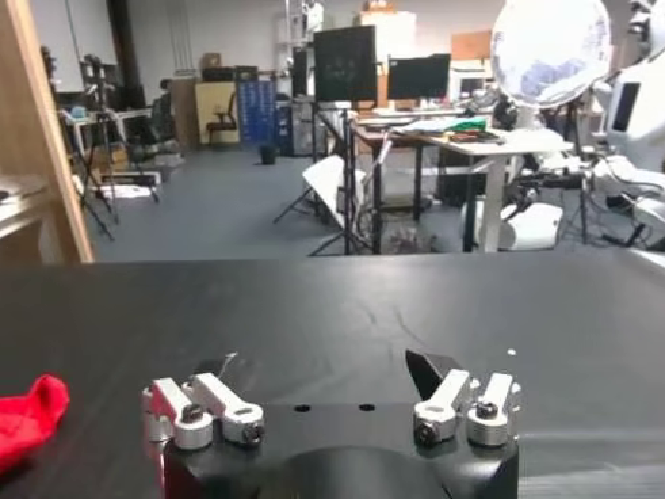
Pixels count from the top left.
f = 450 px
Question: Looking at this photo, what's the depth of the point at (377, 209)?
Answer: About 2.24 meters from the camera.

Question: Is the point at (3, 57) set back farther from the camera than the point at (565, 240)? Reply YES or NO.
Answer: NO

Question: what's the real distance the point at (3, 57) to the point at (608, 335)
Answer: ~1.57 meters

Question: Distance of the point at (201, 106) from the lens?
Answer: 6.49 meters or so.

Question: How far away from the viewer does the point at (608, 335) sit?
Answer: Close to 0.43 meters.

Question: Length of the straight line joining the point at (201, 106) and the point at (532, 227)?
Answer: It comes to 5.34 meters.

